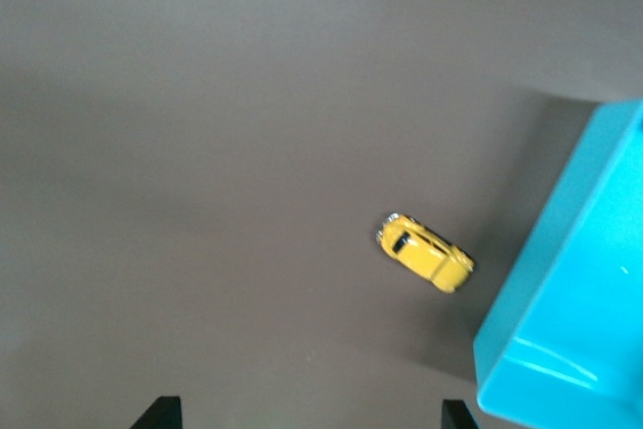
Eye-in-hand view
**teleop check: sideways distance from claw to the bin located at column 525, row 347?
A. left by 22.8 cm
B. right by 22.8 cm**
B

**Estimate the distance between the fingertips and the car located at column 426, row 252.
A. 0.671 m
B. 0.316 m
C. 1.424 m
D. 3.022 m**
B

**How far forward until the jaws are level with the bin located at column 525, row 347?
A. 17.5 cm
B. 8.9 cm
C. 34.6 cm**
C

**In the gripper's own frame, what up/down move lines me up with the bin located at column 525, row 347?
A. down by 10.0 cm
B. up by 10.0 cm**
A

